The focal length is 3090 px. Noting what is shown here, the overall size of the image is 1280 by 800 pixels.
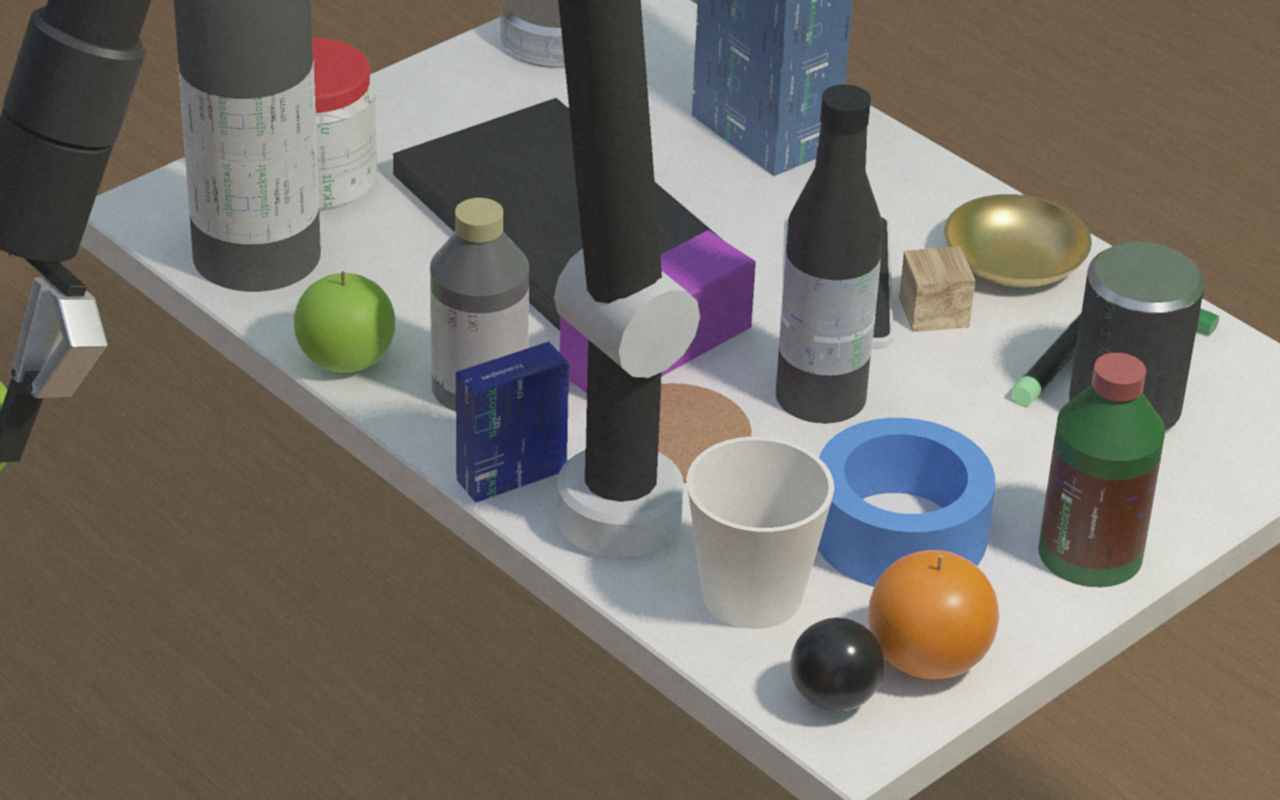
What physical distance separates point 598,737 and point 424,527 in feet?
1.04

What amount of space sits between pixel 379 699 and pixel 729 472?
2.993ft

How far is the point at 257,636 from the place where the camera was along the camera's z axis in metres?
2.75

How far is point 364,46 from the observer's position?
3525 millimetres

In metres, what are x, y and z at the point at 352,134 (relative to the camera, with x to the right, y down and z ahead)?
(-0.199, -0.184, 2.139)

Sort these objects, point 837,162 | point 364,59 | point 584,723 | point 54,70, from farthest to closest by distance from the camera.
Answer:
point 584,723
point 364,59
point 837,162
point 54,70

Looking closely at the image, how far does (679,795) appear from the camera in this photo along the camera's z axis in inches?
102.88

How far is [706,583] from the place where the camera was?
184.0 centimetres

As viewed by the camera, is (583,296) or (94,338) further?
(583,296)

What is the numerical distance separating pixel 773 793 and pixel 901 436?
767 mm

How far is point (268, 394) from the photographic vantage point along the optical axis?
3022 millimetres

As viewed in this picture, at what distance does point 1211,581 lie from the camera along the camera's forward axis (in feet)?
6.31

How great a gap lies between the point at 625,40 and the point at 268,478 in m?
1.33

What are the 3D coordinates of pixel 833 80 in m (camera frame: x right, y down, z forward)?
(0.138, -0.228, 2.205)

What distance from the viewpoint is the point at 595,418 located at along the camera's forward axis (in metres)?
1.85

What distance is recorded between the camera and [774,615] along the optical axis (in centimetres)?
184.0

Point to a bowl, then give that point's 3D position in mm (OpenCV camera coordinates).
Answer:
[1018, 239], at (265, -112, 2162)

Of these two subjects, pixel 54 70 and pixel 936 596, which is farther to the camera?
pixel 936 596
